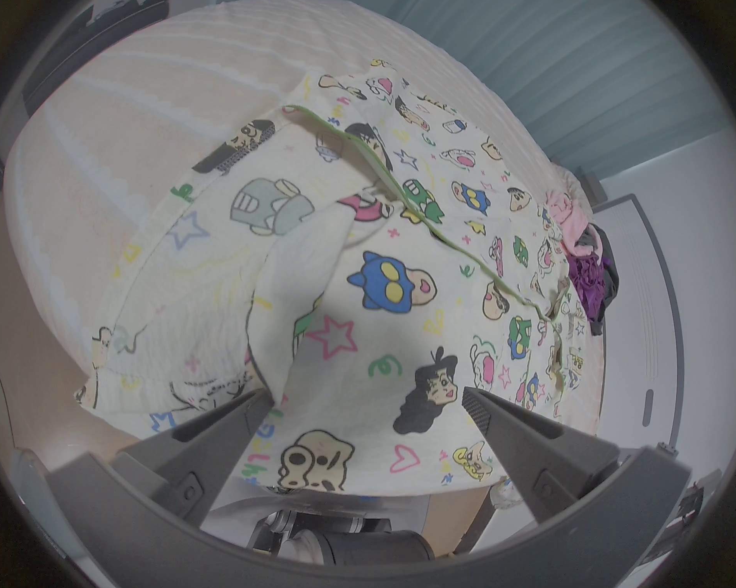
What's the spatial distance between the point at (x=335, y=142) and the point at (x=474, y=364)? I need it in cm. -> 21.5 cm.
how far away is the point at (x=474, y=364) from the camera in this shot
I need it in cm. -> 15.5 cm.
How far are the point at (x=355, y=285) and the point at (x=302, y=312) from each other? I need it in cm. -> 3.4 cm.
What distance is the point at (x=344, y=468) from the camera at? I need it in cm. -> 9.6 cm.
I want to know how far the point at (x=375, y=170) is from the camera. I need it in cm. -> 13.5 cm.
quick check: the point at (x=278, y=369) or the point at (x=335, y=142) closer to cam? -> The point at (x=278, y=369).
